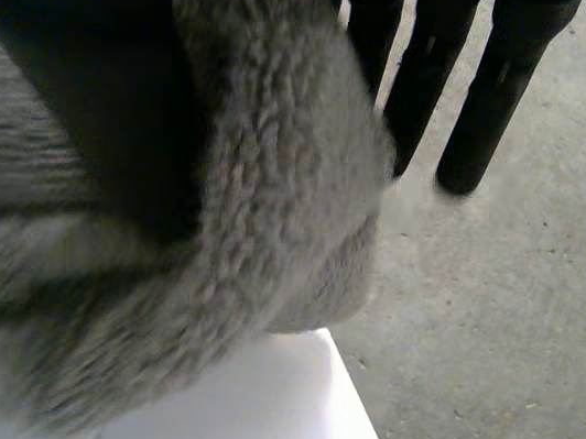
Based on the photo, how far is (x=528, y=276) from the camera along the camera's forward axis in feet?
1.802

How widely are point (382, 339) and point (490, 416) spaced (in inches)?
8.29

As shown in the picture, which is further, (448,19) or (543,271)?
(543,271)

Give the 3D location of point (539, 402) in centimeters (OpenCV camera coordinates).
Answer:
(34.8, 25.9, 60.0)

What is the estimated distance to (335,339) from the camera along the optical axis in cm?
53.3

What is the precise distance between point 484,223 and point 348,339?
219 millimetres

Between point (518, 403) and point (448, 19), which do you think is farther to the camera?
point (518, 403)

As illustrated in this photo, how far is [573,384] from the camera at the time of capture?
60.1cm

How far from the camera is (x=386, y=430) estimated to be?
576mm

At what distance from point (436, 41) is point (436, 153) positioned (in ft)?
1.248

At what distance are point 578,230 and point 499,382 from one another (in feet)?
0.752

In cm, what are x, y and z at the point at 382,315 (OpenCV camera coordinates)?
(11.1, 11.8, 53.5)

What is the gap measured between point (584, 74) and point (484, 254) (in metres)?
0.244

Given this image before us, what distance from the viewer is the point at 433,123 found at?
48.5cm

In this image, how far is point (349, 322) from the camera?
0.531 meters

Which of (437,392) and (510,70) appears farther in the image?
(437,392)

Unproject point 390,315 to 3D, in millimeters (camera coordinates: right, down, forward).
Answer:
(121, 119, 536)

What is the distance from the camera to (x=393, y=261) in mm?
519

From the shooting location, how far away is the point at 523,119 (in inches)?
19.59

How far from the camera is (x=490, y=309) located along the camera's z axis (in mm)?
554

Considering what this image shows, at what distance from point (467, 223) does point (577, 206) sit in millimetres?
152
